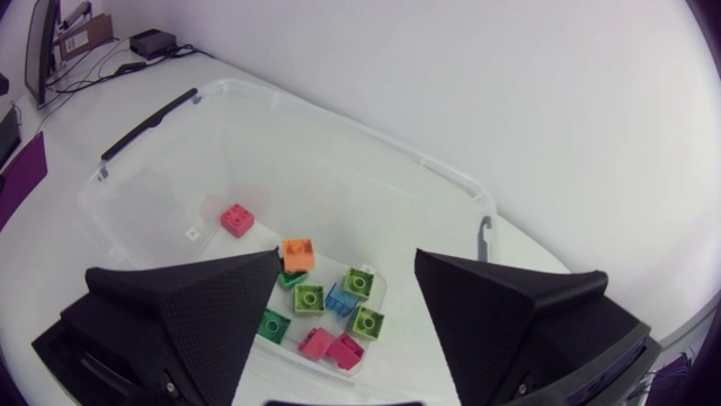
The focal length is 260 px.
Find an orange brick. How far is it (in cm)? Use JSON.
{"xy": [297, 253], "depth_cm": 26.4}
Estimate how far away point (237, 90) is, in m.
0.216
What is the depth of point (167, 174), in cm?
32.8
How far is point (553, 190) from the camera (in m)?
0.379
